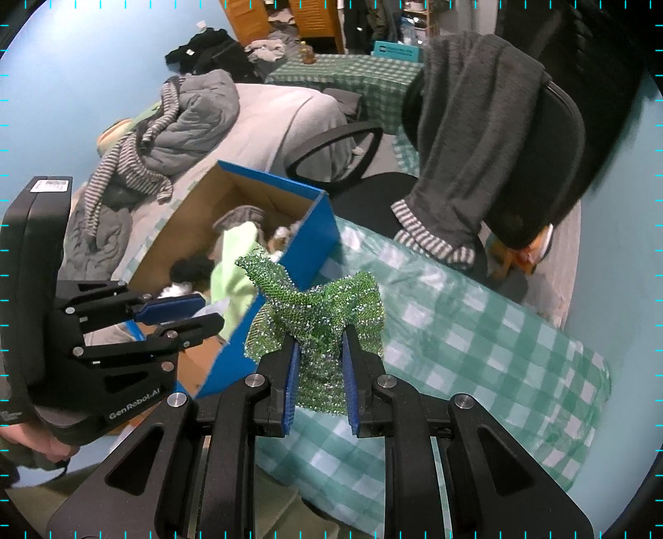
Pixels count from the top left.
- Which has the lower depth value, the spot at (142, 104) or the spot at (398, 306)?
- Looks like the spot at (398, 306).
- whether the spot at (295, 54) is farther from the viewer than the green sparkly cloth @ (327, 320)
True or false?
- True
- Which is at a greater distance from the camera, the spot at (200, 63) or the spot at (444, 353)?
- The spot at (200, 63) is further away.
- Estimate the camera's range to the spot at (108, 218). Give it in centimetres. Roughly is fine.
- 86 centimeters.
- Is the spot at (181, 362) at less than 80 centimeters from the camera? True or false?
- True
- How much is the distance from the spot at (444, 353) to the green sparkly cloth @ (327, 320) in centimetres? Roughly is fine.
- Straight line: 25 centimeters.
